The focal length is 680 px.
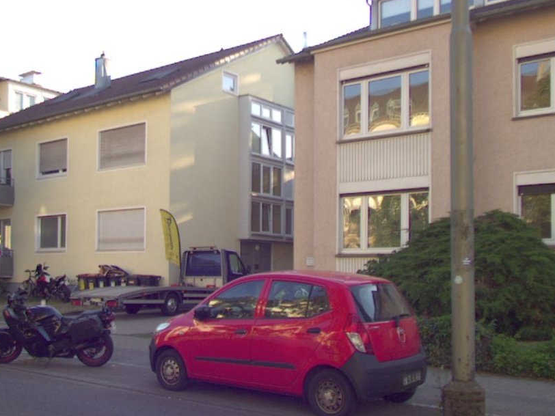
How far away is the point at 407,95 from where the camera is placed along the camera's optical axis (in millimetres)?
18717

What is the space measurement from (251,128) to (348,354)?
21.5m

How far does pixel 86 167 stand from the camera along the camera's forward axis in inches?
1060

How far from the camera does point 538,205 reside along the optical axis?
22.8 meters

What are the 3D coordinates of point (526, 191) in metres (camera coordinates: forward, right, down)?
(17.80, 5.98, -0.37)

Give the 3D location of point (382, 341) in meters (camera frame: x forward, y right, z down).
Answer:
(7.17, 1.05, 1.34)

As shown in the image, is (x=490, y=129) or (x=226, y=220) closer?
(x=490, y=129)

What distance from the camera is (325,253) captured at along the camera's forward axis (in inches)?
765

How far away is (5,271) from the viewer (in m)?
28.9

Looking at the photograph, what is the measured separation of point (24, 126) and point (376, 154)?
1681 cm

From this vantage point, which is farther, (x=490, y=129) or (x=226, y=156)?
(x=226, y=156)

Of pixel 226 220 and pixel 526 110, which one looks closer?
pixel 526 110

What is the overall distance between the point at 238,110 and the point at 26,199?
10.1 m

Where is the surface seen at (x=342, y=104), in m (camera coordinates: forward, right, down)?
(19.70, 1.72, -2.78)

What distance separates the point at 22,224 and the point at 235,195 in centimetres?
974

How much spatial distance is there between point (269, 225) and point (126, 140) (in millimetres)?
6951

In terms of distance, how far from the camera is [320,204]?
19.6 meters

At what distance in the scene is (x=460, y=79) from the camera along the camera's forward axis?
24.2 ft

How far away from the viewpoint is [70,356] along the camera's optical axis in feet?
33.7

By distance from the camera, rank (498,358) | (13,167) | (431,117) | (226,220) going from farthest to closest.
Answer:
(13,167) → (226,220) → (431,117) → (498,358)

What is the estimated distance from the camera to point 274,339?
7549 mm

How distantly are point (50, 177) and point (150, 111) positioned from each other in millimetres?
6378

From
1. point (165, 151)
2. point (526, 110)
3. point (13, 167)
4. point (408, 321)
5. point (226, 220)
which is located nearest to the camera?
point (408, 321)
